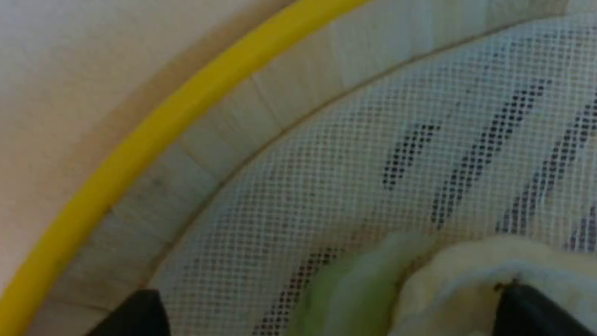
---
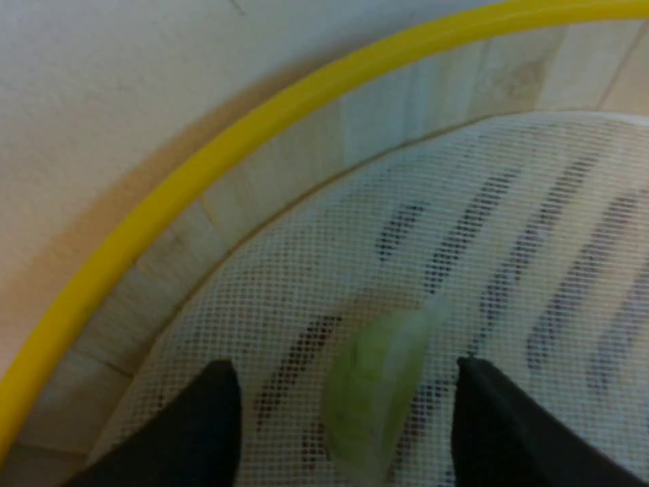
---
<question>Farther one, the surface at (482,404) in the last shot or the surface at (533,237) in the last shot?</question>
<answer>The surface at (533,237) in the last shot, by depth.</answer>
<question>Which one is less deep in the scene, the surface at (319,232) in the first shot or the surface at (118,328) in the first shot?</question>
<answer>The surface at (118,328) in the first shot is closer.</answer>
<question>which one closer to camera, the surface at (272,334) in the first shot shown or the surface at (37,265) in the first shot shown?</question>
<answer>The surface at (37,265) in the first shot shown sits closer.</answer>
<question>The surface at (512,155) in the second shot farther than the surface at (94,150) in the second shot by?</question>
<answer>The surface at (512,155) in the second shot is farther by 0.035 meters.</answer>
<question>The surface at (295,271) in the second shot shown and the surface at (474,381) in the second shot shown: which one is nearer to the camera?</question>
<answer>That's the surface at (474,381) in the second shot shown.</answer>
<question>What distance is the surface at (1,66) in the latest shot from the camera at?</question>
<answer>The depth is 0.096 meters.</answer>
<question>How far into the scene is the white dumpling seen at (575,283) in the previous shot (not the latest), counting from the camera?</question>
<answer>About 0.126 meters from the camera.</answer>
